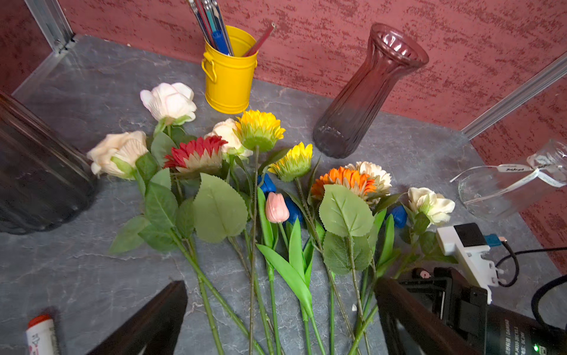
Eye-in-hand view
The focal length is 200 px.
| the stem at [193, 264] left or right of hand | Left |
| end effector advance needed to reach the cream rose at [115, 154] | 174 mm |
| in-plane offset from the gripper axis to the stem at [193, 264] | Left 110 mm / down 118 mm |
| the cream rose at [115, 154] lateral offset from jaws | Left 210 mm |
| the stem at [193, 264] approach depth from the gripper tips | 115 mm |
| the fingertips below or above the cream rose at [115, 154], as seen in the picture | Below |
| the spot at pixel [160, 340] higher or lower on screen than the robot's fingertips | Lower |
